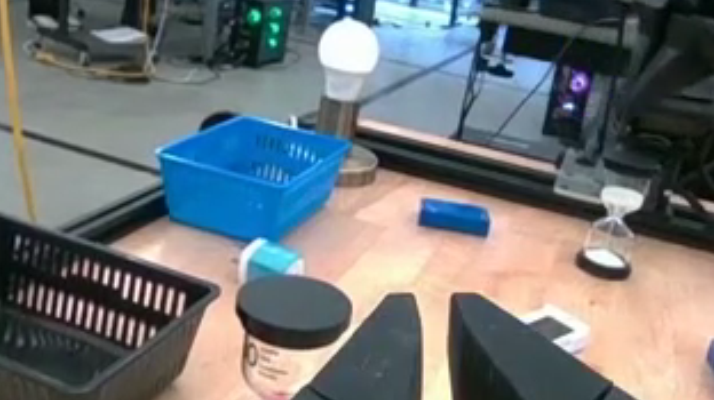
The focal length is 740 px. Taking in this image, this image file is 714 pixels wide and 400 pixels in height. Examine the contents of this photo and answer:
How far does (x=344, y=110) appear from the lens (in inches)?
28.40

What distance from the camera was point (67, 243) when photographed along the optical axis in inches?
16.22

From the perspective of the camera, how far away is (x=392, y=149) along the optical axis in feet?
2.620

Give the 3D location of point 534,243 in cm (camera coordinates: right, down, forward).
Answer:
(15.4, 3.8, 64.6)

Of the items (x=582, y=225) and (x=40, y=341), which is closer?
(x=40, y=341)

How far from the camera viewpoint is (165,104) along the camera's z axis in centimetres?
348.6

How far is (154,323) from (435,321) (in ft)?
0.623

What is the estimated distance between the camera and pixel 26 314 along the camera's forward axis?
42.6 centimetres

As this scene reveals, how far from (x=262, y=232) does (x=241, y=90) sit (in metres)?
3.414

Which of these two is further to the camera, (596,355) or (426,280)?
(426,280)

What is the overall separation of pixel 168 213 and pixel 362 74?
0.767ft

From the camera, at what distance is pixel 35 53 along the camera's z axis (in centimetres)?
393.4

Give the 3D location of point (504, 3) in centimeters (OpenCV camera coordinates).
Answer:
(23.0, -30.6, 114.9)

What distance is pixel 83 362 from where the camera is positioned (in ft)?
1.296

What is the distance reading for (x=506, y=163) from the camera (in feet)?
2.629

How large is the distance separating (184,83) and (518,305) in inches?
140.33

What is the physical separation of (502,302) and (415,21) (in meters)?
3.527

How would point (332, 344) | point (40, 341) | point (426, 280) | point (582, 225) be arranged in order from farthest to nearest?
point (582, 225) > point (426, 280) > point (40, 341) > point (332, 344)

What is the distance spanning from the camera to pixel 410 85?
3654 millimetres

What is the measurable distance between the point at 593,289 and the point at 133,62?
3.621m

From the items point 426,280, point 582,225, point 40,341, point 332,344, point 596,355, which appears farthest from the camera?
point 582,225

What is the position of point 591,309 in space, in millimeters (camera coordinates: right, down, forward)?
(173, 81, 548)
